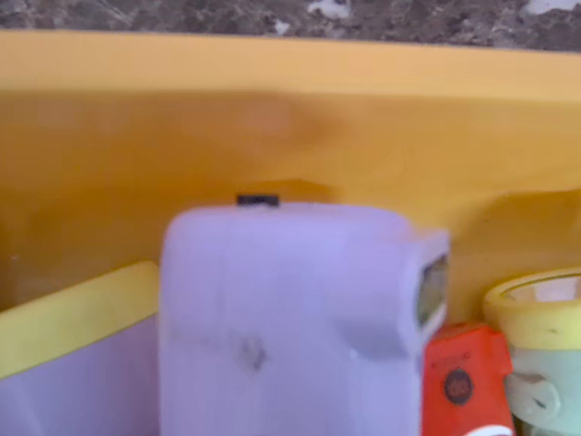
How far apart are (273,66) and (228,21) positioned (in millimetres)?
81

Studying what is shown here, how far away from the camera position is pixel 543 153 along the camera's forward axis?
11.3cm

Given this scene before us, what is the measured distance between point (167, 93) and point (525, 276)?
0.405 feet

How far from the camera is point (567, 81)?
8.6cm

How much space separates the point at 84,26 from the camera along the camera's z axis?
0.465 ft

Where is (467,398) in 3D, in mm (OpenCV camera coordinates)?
(43, 41, 118)

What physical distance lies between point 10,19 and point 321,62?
102 millimetres

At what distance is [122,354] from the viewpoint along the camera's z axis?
9.5 cm

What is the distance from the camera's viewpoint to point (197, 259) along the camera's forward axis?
64 millimetres

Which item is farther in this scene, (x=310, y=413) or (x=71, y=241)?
(x=71, y=241)

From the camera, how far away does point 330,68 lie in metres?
0.08

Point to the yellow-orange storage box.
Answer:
(282, 146)

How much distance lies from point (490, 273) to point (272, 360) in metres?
0.11

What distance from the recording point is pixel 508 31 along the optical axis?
0.552 ft

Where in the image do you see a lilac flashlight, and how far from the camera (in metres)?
(282,381), 0.062 metres

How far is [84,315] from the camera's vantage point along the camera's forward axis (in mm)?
93

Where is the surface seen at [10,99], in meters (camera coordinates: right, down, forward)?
(-0.039, -0.015, 0.072)
